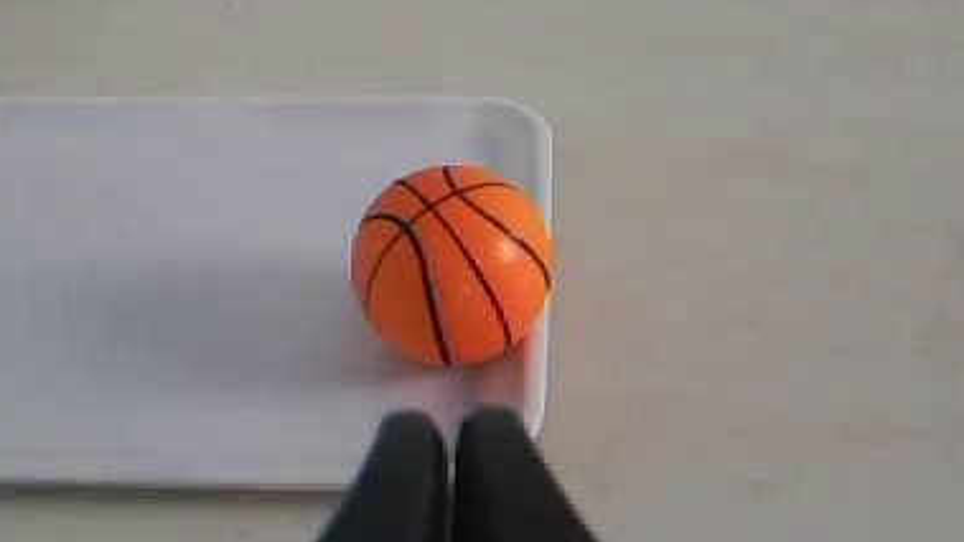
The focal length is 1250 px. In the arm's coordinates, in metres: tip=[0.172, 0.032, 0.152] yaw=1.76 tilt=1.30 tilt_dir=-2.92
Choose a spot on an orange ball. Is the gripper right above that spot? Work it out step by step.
Orange ball: pixel (451, 265)
Where the gripper would land: below the picture
Offset right in the picture ≈ -0.012 m
Offset up in the picture ≈ 0.187 m
Picture right, in the arm's axes = (cos(yaw), sin(yaw)) = (cos(1.76), sin(1.76)) = (-0.188, 0.982)
Picture up, in the arm's axes = (-sin(yaw), cos(yaw)) = (-0.982, -0.188)
Move = offset right × picture right + offset up × picture up = -0.012 × (-0.188, 0.982) + 0.187 × (-0.982, -0.188) = (-0.181, -0.047) m
Goal = tip + move = (0.172, 0.032) + (-0.181, -0.047) = (-0.009, -0.015) m
Distance to move = √((-0.181)² + (-0.047)²) = 0.187 m
Lined up (within 0.02 m)? 0.187 ≥ 0.02, so no
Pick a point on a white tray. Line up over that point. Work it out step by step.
White tray: pixel (57, 296)
Where the gripper would land: below the picture
Offset right in the picture ≈ -0.152 m
Offset up in the picture ≈ 0.240 m
Picture right, in the arm's axes = (cos(yaw), sin(yaw)) = (cos(1.76), sin(1.76)) = (-0.188, 0.982)
Picture up, in the arm's axes = (-sin(yaw), cos(yaw)) = (-0.982, -0.188)
Move = offset right × picture right + offset up × picture up = -0.152 × (-0.188, 0.982) + 0.240 × (-0.982, -0.188) = (-0.207, -0.194) m
Goal = tip + move = (0.172, 0.032) + (-0.207, -0.194) = (-0.035, -0.162) m
Distance to move = √((-0.207)² + (-0.194)²) = 0.284 m
Lined up before the move (within 0.02 m)? 0.284 ≥ 0.02, so no
